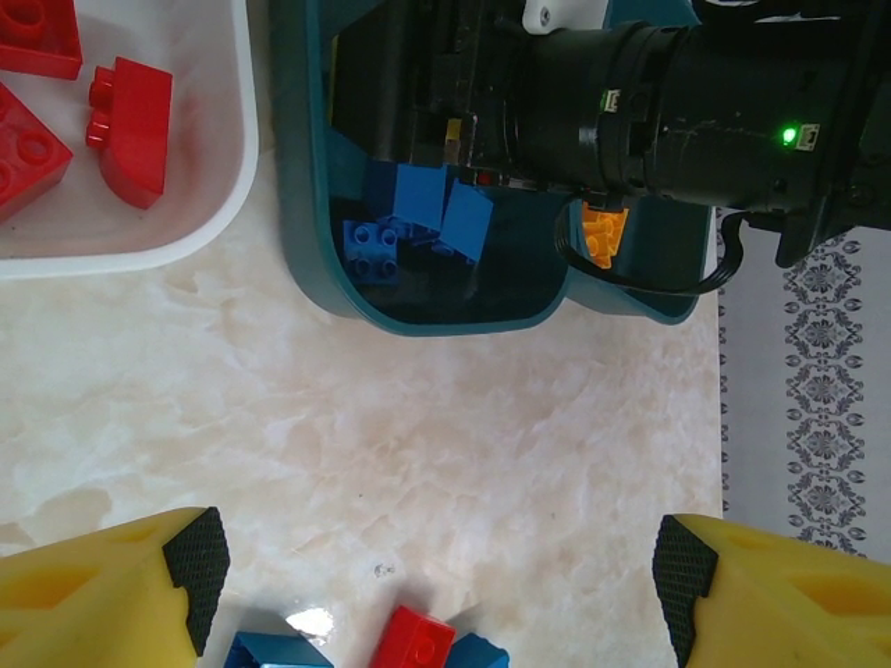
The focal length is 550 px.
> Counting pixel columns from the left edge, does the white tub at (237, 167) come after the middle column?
no
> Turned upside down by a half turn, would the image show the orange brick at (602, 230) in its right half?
no
